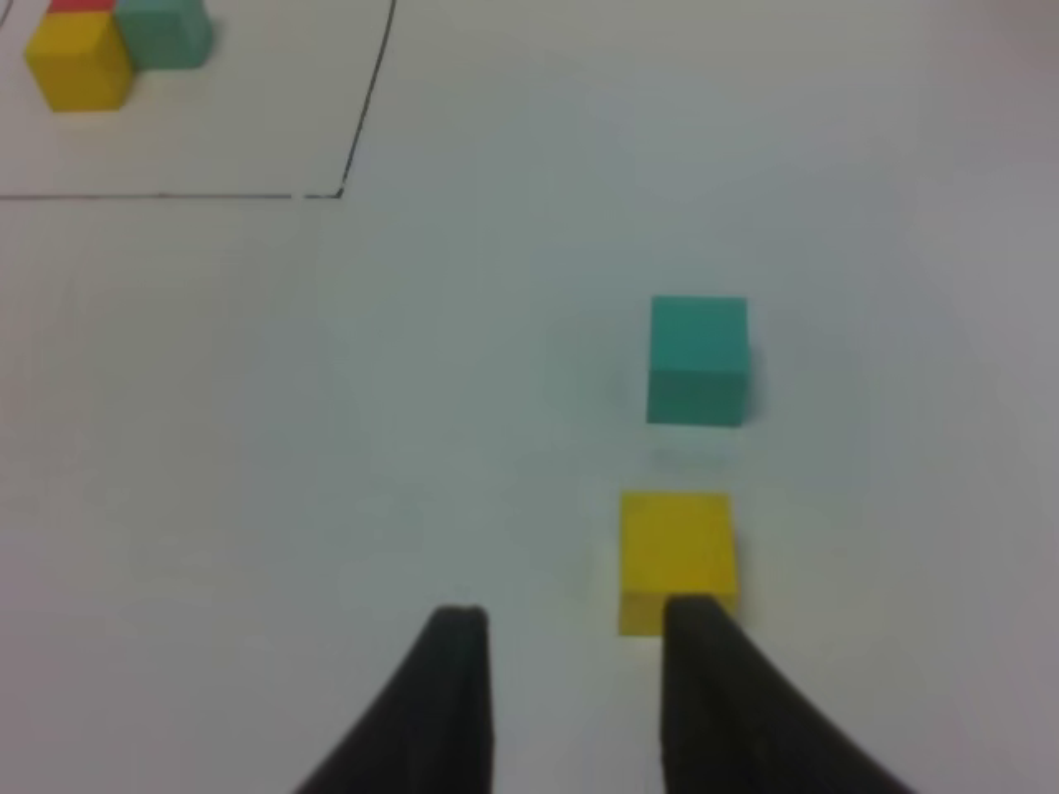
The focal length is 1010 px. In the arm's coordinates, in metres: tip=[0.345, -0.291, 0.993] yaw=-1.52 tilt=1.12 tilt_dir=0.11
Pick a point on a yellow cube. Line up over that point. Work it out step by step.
Yellow cube: pixel (679, 536)
Spot straight below the gripper: below the image
Error right in the image ≈ 0.035 m
Error up in the image ≈ 0.144 m
Image right, in the arm's axes = (cos(yaw), sin(yaw)) = (cos(-1.52), sin(-1.52)) = (0.051, -0.999)
Image up, in the arm's axes = (-sin(yaw), cos(yaw)) = (0.999, 0.051)
Move = error right × image right + error up × image up = 0.035 × (0.051, -0.999) + 0.144 × (0.999, 0.051) = (0.146, -0.028) m
Target = tip + move = (0.345, -0.291) + (0.146, -0.028) = (0.491, -0.319) m
Length of the move = √(0.146² + (-0.028)²) = 0.149 m
Lined up before the move (within 0.02 m)? 0.149 ≥ 0.02, so no
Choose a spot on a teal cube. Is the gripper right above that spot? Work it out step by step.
Teal cube: pixel (700, 334)
Spot straight below the gripper: below the image
Error right in the image ≈ 0.054 m
Error up in the image ≈ 0.235 m
Image right, in the arm's axes = (cos(yaw), sin(yaw)) = (cos(-1.52), sin(-1.52)) = (0.051, -0.999)
Image up, in the arm's axes = (-sin(yaw), cos(yaw)) = (0.999, 0.051)
Move = error right × image right + error up × image up = 0.054 × (0.051, -0.999) + 0.235 × (0.999, 0.051) = (0.238, -0.042) m
Target = tip + move = (0.345, -0.291) + (0.238, -0.042) = (0.583, -0.333) m
Length of the move = √(0.238² + (-0.042)²) = 0.242 m
Lined up (within 0.02 m)? 0.242 ≥ 0.02, so no
